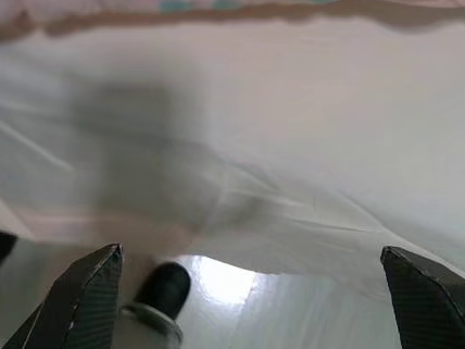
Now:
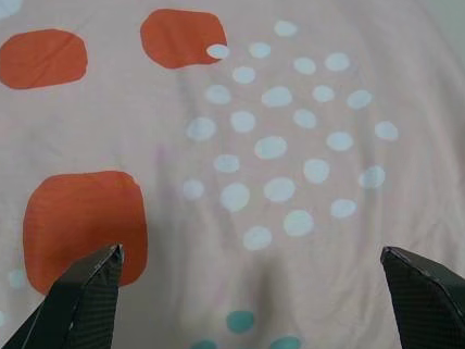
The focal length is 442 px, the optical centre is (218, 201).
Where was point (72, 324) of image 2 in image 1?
on the gripper
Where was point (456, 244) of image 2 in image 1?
out of view
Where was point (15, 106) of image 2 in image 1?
out of view
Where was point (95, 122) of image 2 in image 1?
out of view
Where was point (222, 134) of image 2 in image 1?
out of view
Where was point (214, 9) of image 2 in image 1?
out of view
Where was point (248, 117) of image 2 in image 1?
out of view
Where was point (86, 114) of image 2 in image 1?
out of view
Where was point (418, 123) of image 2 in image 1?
out of view
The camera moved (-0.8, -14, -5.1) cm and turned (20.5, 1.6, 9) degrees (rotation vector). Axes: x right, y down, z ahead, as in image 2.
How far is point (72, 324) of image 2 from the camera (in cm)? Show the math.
Same point in image 1: it moves with the camera, so can't triangulate
Depth ≈ 7.5 cm
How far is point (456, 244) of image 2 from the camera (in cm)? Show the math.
Same point in image 1: out of view, so can't triangulate
Depth ≈ 21.7 cm
